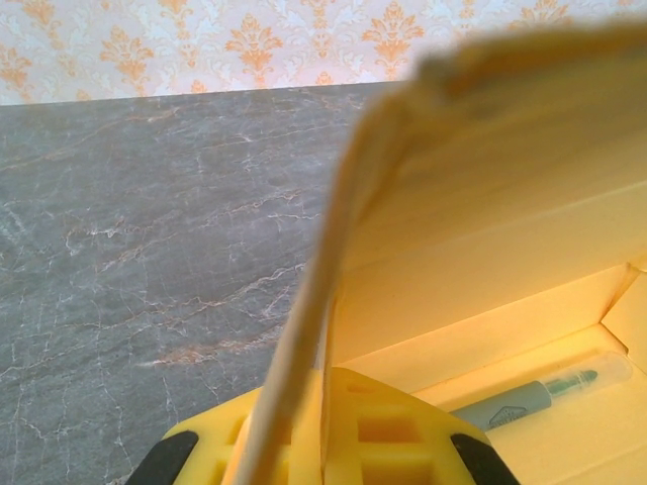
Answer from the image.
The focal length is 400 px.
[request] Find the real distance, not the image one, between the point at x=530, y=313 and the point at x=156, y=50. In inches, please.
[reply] 17.2 inches.
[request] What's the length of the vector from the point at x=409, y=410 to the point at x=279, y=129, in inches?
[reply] 12.5 inches.
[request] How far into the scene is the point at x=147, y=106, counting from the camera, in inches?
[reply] 16.3 inches.
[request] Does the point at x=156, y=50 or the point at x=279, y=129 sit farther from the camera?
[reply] The point at x=156, y=50.
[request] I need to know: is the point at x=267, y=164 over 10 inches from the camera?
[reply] Yes.
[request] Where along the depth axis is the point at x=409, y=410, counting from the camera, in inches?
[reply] 2.8 inches.
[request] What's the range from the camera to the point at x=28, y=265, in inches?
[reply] 10.2 inches.
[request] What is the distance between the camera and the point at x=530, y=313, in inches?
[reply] 6.0 inches.
